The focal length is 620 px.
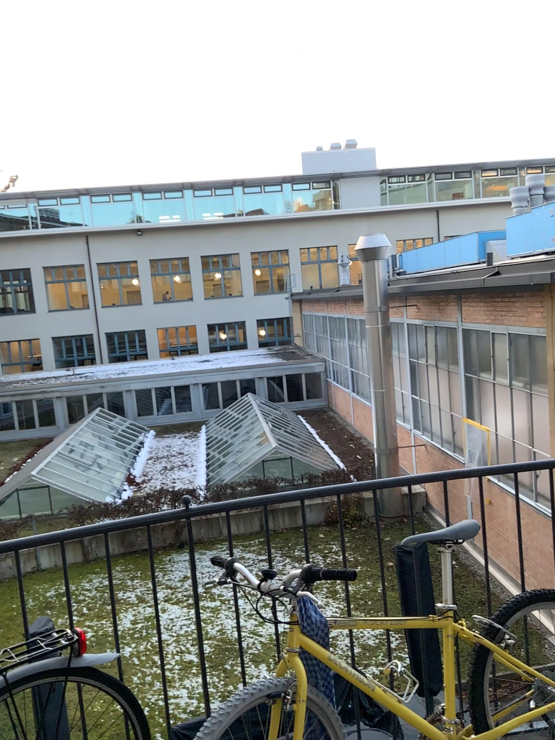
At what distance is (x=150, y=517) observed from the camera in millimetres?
1909

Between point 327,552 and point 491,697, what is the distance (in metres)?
0.69

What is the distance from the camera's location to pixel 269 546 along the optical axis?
2.17m

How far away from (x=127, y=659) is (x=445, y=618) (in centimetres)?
101

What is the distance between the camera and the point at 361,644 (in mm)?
2098

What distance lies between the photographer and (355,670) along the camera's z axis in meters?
2.02

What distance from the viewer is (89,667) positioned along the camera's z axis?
72.3 inches

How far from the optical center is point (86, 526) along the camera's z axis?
1.87 metres

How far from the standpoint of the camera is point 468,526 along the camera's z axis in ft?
6.74

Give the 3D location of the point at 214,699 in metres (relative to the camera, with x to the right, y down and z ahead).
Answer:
(-0.19, 1.05, 1.92)

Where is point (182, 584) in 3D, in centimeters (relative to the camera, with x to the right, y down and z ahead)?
(-30, 71, 196)

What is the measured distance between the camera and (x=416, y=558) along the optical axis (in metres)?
2.01

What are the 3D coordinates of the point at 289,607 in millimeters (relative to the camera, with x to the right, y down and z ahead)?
(38, 728, 1830)

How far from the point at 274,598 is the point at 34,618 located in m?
0.73

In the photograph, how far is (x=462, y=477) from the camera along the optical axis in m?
2.14
